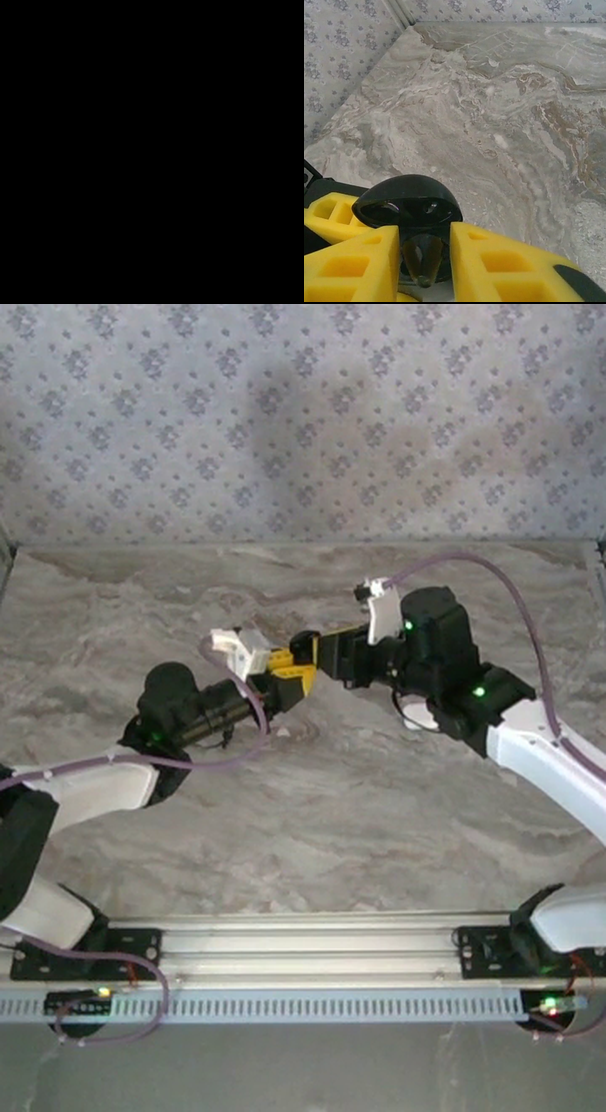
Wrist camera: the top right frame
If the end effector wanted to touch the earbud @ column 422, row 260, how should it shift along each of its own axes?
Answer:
0.001 metres left, then 0.008 metres down, then 0.003 metres back.
